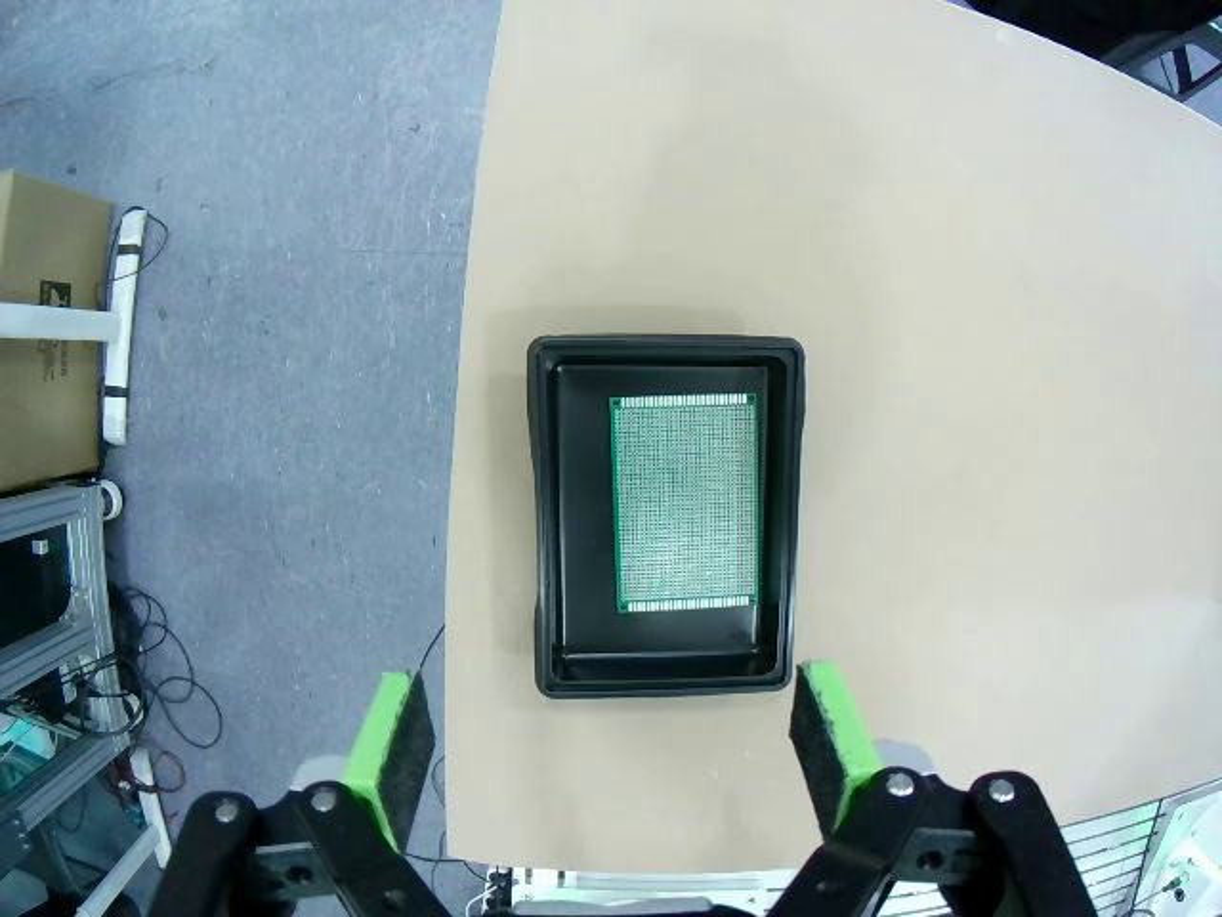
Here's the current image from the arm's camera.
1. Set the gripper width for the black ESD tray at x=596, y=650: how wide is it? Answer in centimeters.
13.2 centimeters
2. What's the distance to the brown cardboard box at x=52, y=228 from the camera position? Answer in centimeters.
94.0 centimeters
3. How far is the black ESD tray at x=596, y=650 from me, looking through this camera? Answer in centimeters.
38.1 centimeters
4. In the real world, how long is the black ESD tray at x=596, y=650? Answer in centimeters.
18.7 centimeters
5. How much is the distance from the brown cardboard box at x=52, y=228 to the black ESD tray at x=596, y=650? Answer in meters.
1.315 meters
